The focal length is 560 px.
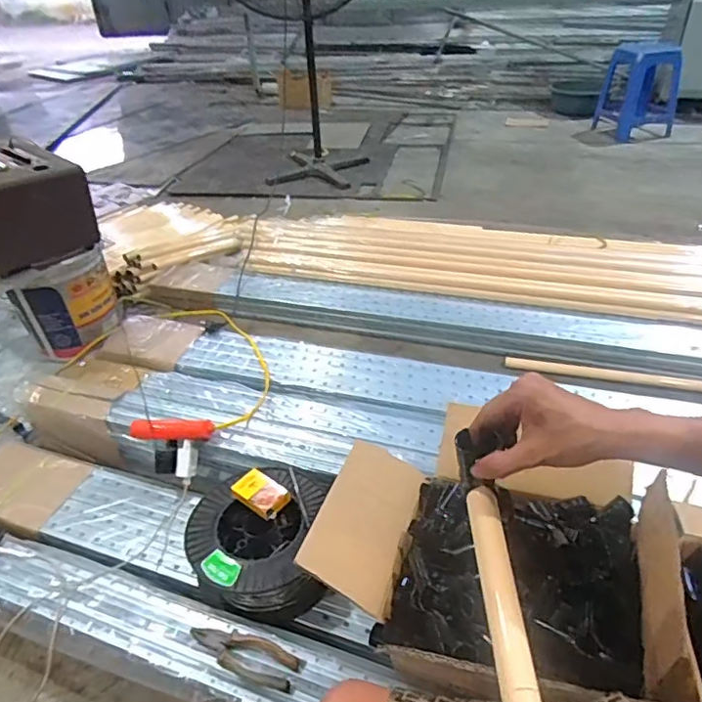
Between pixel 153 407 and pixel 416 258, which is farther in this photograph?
pixel 416 258

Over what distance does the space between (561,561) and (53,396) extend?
1087mm

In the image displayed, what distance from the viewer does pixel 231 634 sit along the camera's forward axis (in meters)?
0.793

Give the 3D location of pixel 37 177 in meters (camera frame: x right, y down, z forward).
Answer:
(-0.724, -0.401, 1.286)

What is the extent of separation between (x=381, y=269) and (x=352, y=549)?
104.9cm

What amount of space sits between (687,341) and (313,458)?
0.993 m

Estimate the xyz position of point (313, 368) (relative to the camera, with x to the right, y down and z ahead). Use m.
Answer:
(-0.095, 0.043, 1.398)

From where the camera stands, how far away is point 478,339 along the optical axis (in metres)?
1.524

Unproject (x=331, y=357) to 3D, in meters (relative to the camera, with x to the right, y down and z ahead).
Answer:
(-0.049, 0.016, 1.426)

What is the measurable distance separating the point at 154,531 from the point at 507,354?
3.191 feet

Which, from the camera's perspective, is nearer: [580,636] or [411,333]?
[580,636]

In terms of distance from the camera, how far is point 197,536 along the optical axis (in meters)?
0.916

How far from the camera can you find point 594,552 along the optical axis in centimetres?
74.3

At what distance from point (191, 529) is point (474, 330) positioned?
906 mm

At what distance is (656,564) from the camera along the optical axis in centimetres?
69.3

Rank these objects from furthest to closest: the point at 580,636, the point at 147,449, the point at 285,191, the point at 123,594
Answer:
the point at 285,191 > the point at 147,449 > the point at 123,594 > the point at 580,636

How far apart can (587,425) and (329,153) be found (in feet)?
8.316

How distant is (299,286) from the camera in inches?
66.95

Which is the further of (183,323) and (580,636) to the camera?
(183,323)

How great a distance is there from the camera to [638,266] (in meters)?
1.572

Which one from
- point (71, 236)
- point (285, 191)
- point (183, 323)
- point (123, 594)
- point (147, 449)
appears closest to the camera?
point (123, 594)

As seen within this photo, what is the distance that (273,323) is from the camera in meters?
1.676

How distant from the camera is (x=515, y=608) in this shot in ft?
1.459
